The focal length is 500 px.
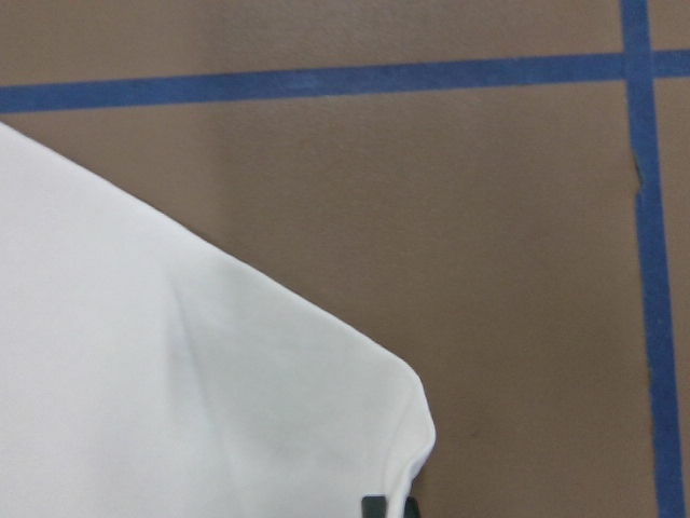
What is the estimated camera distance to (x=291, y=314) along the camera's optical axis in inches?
6.98

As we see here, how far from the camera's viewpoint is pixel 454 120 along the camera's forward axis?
0.587 feet

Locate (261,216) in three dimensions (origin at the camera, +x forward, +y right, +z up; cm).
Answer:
(17.8, -3.0, 1.5)

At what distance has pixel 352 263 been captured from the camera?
0.583 feet

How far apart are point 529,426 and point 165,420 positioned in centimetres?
12.9

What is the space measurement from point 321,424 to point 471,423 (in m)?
0.05

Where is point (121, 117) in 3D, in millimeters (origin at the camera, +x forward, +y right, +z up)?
(179, -81, 51)

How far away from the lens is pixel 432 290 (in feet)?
0.58

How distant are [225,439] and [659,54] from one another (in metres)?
0.21

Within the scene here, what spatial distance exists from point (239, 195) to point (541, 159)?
4.28 inches

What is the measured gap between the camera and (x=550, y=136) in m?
0.18

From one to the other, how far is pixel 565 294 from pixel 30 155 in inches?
7.79

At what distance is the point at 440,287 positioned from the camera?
0.581ft

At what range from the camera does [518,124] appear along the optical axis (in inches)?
7.03

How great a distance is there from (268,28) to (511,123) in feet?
0.31

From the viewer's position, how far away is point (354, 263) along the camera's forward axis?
0.18 metres

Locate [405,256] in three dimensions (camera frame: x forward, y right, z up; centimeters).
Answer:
(17.8, 2.1, 0.0)

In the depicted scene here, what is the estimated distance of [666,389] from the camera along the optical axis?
176 mm
